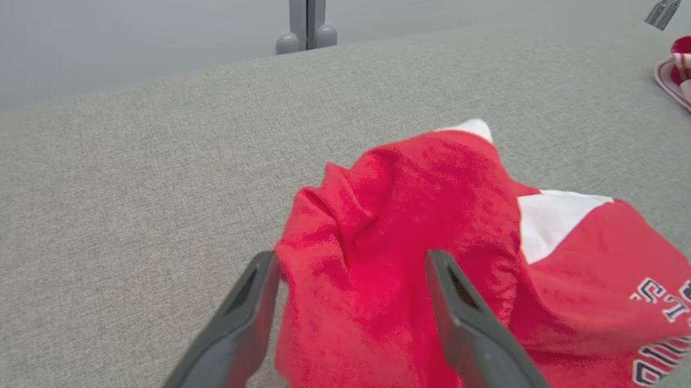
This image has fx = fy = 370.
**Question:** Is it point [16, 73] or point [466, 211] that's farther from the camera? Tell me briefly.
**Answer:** Between point [466, 211] and point [16, 73], the one that lies farther from the camera is point [16, 73].

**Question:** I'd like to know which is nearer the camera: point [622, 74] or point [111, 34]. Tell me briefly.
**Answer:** Of point [622, 74] and point [111, 34], the shallower in depth is point [622, 74].

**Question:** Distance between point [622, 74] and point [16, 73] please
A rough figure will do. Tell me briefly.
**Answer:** The actual distance between point [622, 74] and point [16, 73] is close to 71 centimeters.

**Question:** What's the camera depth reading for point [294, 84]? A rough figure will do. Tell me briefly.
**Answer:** Point [294, 84] is at a depth of 32 centimeters.

